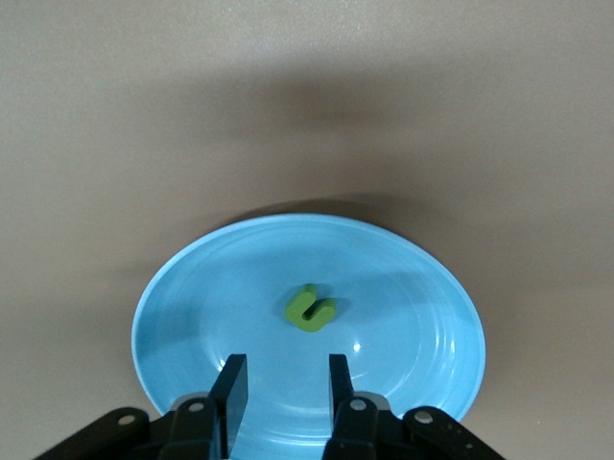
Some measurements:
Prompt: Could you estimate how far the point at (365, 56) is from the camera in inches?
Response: 6.4

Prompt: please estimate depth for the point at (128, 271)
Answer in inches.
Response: 8.5

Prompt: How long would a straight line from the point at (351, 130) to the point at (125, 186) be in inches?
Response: 4.7

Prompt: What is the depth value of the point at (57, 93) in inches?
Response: 6.8

